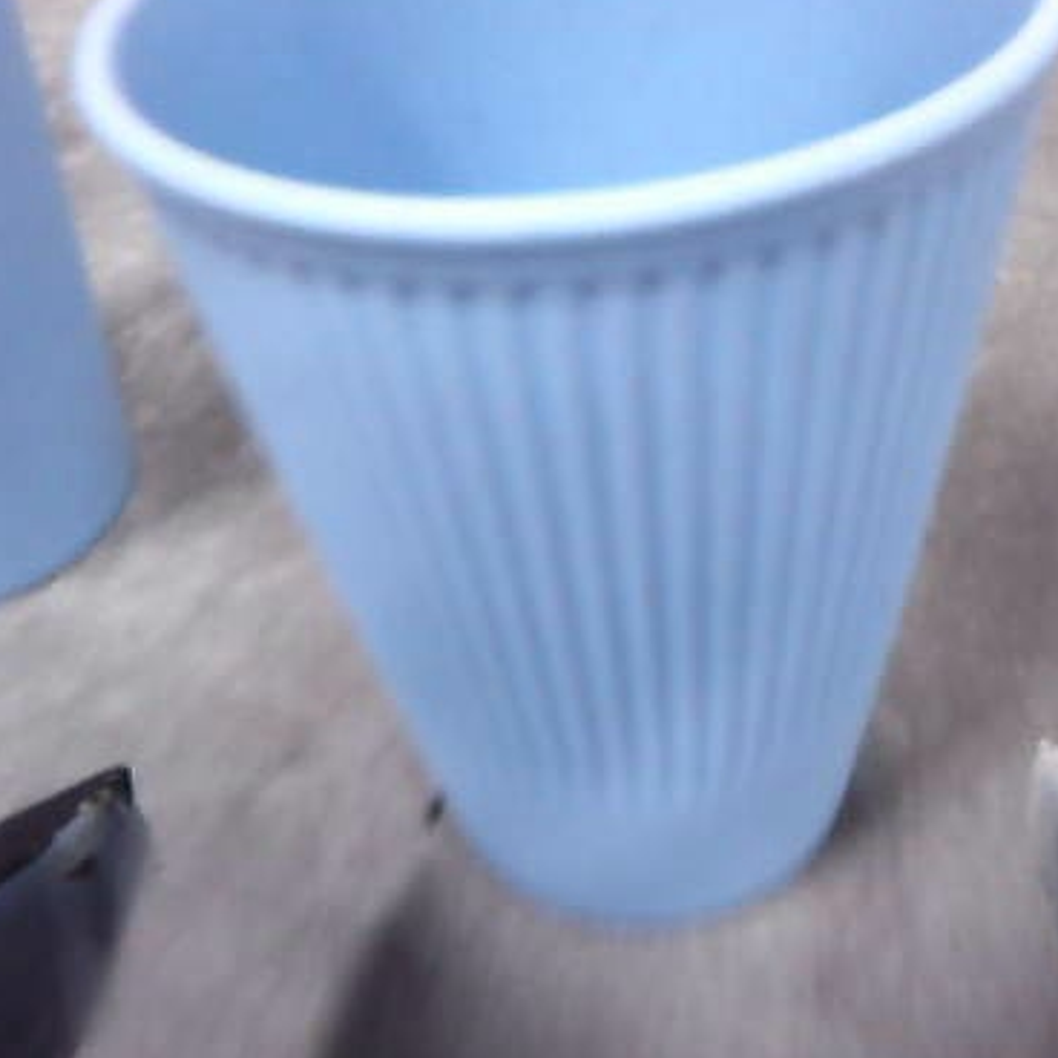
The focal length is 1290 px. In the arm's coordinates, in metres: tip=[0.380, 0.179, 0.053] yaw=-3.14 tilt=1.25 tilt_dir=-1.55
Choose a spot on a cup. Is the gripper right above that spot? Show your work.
Cup: pixel (599, 418)
Where the gripper would land: (602, 806)
Gap right in the picture: about 0.002 m
Gap up in the picture: about -0.009 m, after correcting for the viewing angle (in raw pixels, the point is above the landing spot)
Picture right, in the arm's axes = (cos(yaw), sin(yaw)) = (cos(-3.14), sin(-3.14)) = (-1.000, -0.002)
Picture up, in the arm's axes = (-sin(yaw), cos(yaw)) = (0.002, -1.000)
Move = gap right * picture right + gap up * picture up = 0.002 * (-1.000, -0.002) + (-0.009) * (0.002, -1.000) = (-0.002, 0.009) m
Goal = tip + move = (0.380, 0.179) + (-0.002, 0.009) = (0.378, 0.188) m
Length of the move = sqrt((-0.002)^2 + 0.009^2) = 0.009 m
Lined up (within 0.02 m)? 0.009 < 0.02, so yes
